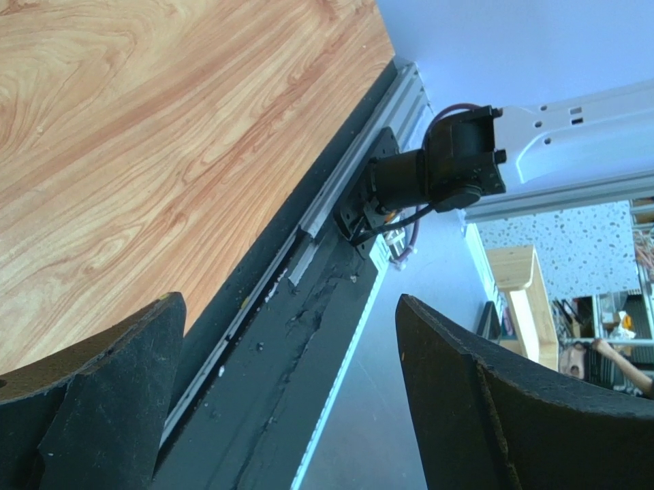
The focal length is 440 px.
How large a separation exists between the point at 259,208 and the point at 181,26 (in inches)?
5.73

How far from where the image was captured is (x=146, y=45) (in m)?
0.283

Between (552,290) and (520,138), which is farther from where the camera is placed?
(552,290)

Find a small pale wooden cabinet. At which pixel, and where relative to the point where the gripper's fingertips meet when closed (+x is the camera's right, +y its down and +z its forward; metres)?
(521, 297), offset (0.577, 0.132, 1.186)

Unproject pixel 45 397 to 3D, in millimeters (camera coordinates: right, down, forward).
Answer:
(-43, 23, 63)

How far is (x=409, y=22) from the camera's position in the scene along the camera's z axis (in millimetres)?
688

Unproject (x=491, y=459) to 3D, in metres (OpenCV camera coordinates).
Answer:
(0.029, 0.038, 0.079)

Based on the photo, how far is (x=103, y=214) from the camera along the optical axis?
0.242m

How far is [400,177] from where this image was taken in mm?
485

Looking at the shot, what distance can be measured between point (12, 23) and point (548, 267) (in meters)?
2.635

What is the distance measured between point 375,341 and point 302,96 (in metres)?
0.270

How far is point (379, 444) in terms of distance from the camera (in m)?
0.469

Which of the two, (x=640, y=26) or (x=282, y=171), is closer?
(x=282, y=171)

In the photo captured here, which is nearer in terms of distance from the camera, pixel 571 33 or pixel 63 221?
pixel 63 221

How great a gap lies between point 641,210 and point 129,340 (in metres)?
5.405

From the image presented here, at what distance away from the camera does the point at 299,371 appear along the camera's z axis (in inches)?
14.56

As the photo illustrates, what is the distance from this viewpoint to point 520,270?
126.0cm

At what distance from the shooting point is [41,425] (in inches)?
2.39
